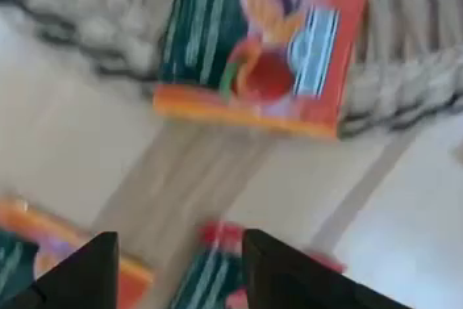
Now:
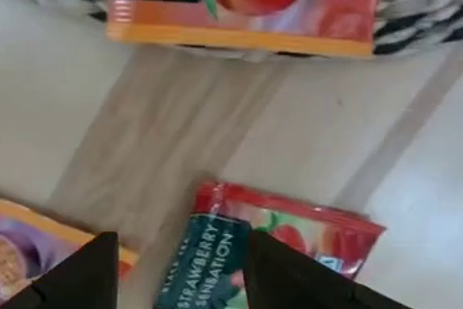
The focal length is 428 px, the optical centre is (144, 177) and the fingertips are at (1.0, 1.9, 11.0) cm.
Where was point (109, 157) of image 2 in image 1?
[140, 198]
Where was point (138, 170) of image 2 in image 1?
[161, 208]
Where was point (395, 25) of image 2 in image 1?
[352, 118]
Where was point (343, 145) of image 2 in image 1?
[316, 201]
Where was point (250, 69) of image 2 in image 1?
[247, 143]
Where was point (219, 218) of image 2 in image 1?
[220, 248]
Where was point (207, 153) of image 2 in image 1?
[213, 200]
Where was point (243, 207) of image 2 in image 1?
[239, 240]
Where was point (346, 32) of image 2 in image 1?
[318, 120]
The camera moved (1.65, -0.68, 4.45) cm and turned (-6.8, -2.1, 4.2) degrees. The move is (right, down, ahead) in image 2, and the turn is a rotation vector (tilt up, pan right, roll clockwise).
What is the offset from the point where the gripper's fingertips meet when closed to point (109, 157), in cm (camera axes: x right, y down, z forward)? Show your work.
Match in image 1: (140, 198)
Lens distortion: small
Corrected for the turn = (140, 198) rotated by (6.8, 2.1, -4.2) degrees = (155, 147)
Parallax in x = 155 - 109 = 46 px
Pixels from centre = 155 - 144 = 11 px
Depth = (focal length * move right - pixels from centre * move ahead) / parallax = (428 * 1.65 - 11 * 4.45) / 46 = (706.2 - 48.95) / 46 = 657.25 / 46 = 14.3 cm
Right of the camera = (x - centre x) * depth / focal length = (109 - 144) * 14.3 / 428 = -1.2 cm
Down from the camera = (y - centre y) * depth / focal length = (157 - 177) * 14.3 / 428 = -0.7 cm
Offset = (right, down, depth) - fingertips = (-1.2, -0.7, 14.3) - (1.0, 1.9, 11.0) = (-2.2, -2.6, 3.3) cm
Would closing now pinch that exact spot? no
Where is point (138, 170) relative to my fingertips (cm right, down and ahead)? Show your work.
Match in image 1: (161, 208)
Lens distortion: small
Corrected for the turn = (161, 208) rotated by (6.8, 2.1, -4.2) degrees = (177, 155)
Parallax in x = 177 - 138 = 39 px
Pixels from centre = 177 - 144 = 33 px
Depth = (focal length * move right - pixels from centre * move ahead) / parallax = (428 * 1.65 - 33 * 4.45) / 39 = (706.2 - 146.85) / 39 = 559.35 / 39 = 14.3 cm
Right of the camera = (x - centre x) * depth / focal length = (138 - 144) * 14.3 / 428 = -0.2 cm
Down from the camera = (y - centre y) * depth / focal length = (170 - 177) * 14.3 / 428 = -0.2 cm
Offset = (right, down, depth) - fingertips = (-0.2, -0.2, 14.3) - (1.0, 1.9, 11.0) = (-1.2, -2.1, 3.3) cm
Would closing now pinch that exact spot? no
